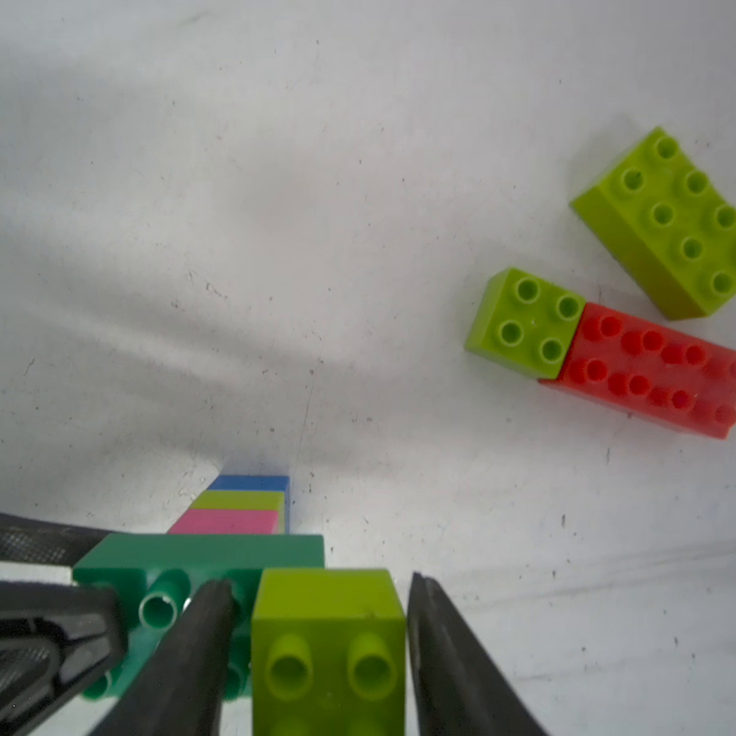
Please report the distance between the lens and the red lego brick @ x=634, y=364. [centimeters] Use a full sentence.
The photo places the red lego brick @ x=634, y=364 at a depth of 15.6 centimeters.

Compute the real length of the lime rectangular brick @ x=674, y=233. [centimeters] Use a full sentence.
From one end to the other, the lime rectangular brick @ x=674, y=233 is roughly 6.4 centimeters.

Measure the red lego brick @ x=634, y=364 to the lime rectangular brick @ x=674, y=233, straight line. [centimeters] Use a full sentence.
A straight line from the red lego brick @ x=634, y=364 to the lime rectangular brick @ x=674, y=233 would be 5.0 centimeters long.

